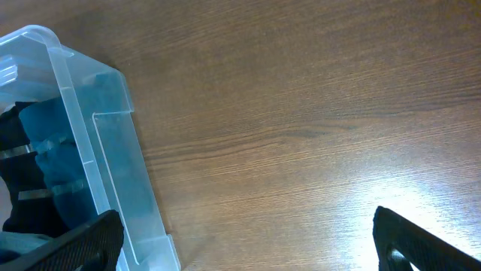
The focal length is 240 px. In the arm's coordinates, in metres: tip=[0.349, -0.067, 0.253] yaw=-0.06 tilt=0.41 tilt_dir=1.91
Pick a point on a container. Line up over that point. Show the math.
Container: pixel (101, 110)
Where the gripper would land: (269, 149)
Offset right in the image ≈ -0.208 m
Offset up in the image ≈ 0.054 m
Image right, in the arm's axes = (cos(yaw), sin(yaw)) = (cos(-0.06), sin(-0.06)) = (0.998, -0.060)
Image up, in the arm's axes = (-sin(yaw), cos(yaw)) = (0.060, 0.998)
Move = offset right * image right + offset up * image up = -0.208 * (0.998, -0.060) + 0.054 * (0.060, 0.998) = (-0.204, 0.066) m
New position = tip + move = (0.349, -0.067) + (-0.204, 0.066) = (0.145, -0.001) m
Distance to move = sqrt((-0.204)^2 + 0.066^2) = 0.214 m
Lined up already (within 0.02 m)? 0.214 >= 0.02, so no
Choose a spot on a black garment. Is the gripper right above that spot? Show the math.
Black garment: pixel (34, 218)
Where the gripper would land: (269, 149)
Offset right in the image ≈ -0.337 m
Offset up in the image ≈ -0.103 m
Image right, in the arm's axes = (cos(yaw), sin(yaw)) = (cos(-0.06), sin(-0.06)) = (0.998, -0.060)
Image up, in the arm's axes = (-sin(yaw), cos(yaw)) = (0.060, 0.998)
Move = offset right * image right + offset up * image up = -0.337 * (0.998, -0.060) + (-0.103) * (0.060, 0.998) = (-0.343, -0.083) m
New position = tip + move = (0.349, -0.067) + (-0.343, -0.083) = (0.006, -0.150) m
Distance to move = sqrt((-0.343)^2 + (-0.083)^2) = 0.353 m
Lined up (within 0.02 m)? 0.353 >= 0.02, so no
